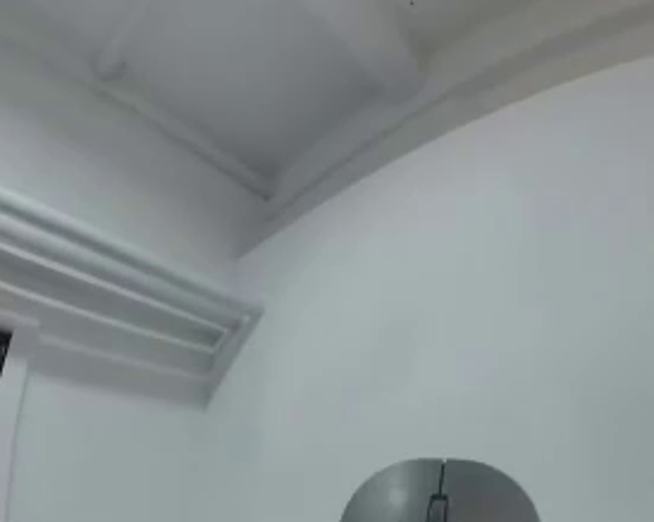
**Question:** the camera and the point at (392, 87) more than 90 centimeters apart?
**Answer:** Yes

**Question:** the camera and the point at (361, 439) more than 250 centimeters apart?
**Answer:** No

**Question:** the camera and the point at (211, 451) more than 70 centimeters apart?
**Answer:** Yes

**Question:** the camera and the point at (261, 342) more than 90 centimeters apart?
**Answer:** Yes

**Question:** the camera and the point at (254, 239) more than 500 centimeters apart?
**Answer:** No

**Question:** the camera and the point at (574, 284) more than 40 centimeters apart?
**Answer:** Yes

